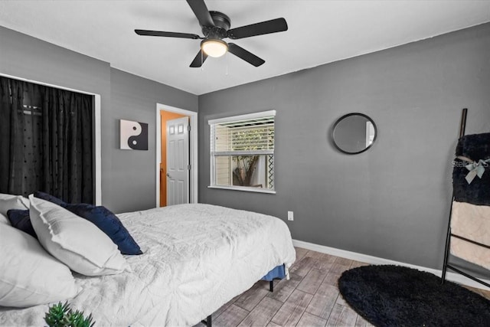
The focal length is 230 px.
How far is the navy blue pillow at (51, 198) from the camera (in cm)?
160.4
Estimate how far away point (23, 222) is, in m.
1.197
